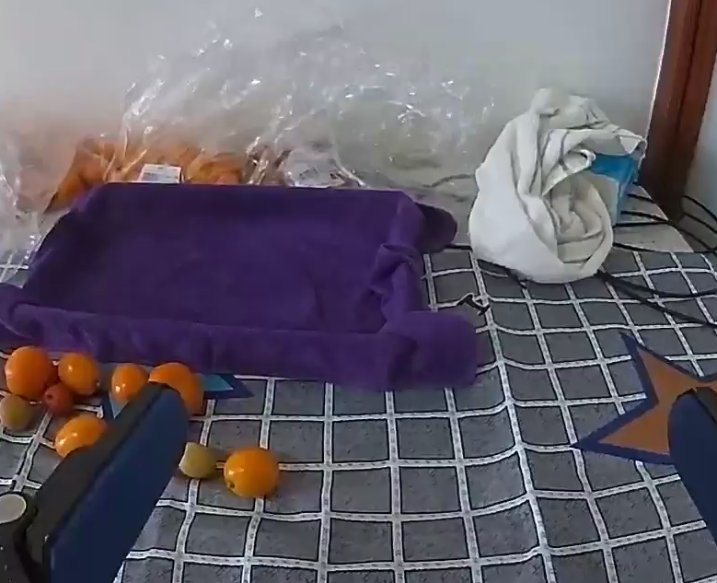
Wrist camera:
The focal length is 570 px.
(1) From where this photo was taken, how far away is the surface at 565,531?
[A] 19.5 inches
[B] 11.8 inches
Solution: [B] 11.8 inches
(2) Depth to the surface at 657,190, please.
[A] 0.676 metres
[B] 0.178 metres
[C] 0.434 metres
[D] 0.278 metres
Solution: [A] 0.676 metres
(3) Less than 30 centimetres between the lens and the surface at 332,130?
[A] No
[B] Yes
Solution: [A] No
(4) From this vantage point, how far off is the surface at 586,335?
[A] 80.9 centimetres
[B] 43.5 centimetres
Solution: [B] 43.5 centimetres
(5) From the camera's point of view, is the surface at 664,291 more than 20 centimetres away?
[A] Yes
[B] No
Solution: [A] Yes
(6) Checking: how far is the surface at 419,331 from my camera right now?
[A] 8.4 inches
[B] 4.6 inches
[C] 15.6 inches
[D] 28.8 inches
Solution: [C] 15.6 inches
